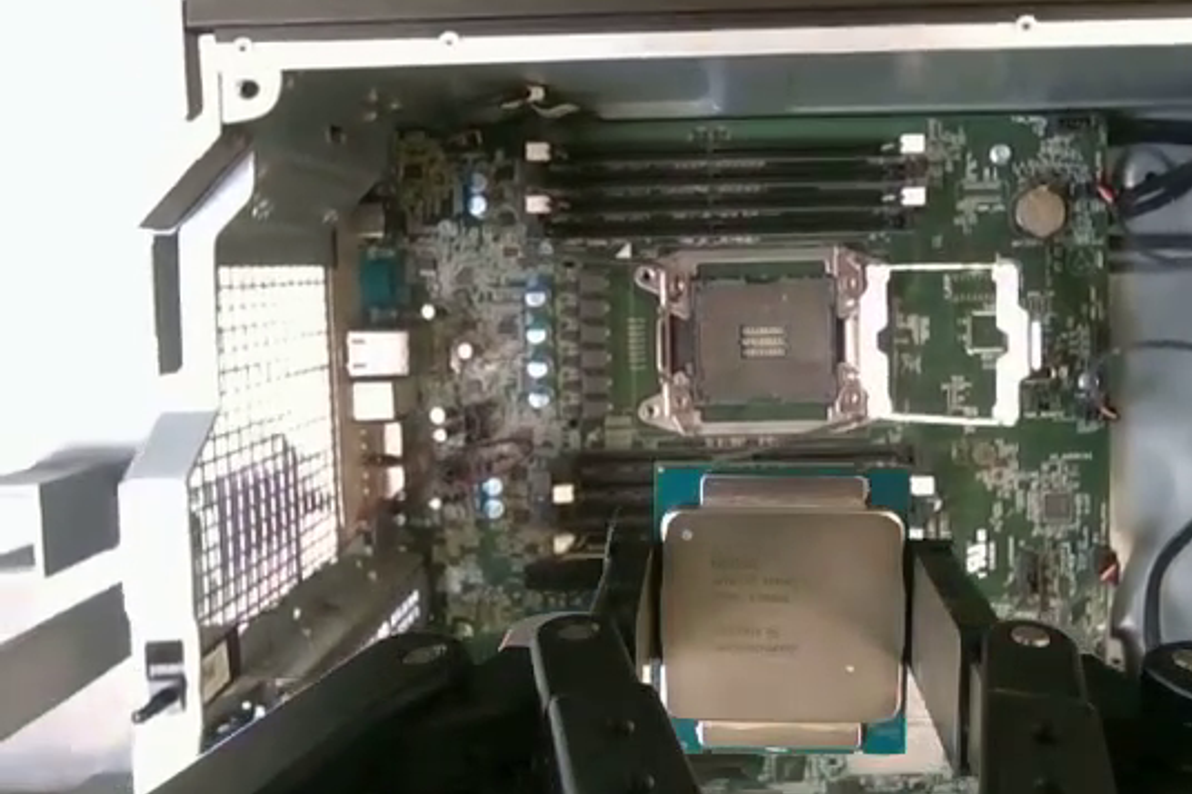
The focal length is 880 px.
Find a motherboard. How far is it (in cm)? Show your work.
Location: (634, 296)
Endpoints: (419, 377), (1091, 374)
Apparent size = sqrt((1091 - 419)^2 + (377 - 374)^2) = 672 px
Real size: about 27.6 cm
Depth = focal length * real size / apparent size = 880 * 27.6 / 672 = 36.1 cm
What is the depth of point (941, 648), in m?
0.130
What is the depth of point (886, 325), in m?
0.350
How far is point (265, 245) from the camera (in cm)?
26.9
